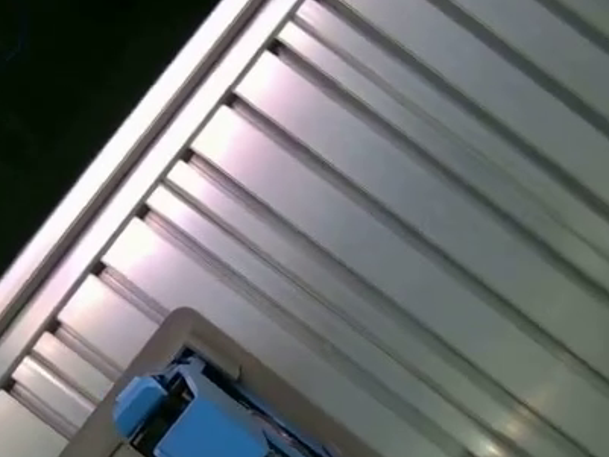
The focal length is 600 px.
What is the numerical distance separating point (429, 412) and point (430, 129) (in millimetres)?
158

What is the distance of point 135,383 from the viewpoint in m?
0.167

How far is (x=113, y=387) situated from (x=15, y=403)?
0.055 metres

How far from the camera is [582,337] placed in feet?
1.134

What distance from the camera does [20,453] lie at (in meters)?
0.301

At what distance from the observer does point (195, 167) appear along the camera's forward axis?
342mm

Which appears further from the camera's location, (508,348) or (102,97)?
(102,97)

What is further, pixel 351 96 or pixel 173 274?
pixel 351 96

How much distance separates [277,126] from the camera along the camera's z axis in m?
0.345

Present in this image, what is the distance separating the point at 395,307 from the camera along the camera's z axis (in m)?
0.337

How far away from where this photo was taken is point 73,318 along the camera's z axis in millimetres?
315

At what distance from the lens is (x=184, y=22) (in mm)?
1185

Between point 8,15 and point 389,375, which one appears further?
point 8,15

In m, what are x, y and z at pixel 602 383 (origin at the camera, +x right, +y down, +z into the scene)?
(0.167, 0.088, 0.345)

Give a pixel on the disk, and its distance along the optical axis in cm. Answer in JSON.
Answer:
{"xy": [219, 451], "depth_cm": 16.3}

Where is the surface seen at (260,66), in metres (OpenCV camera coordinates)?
(-0.026, -0.091, 0.349)

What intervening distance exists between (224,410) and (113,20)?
115.3cm

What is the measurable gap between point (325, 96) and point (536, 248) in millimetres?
147
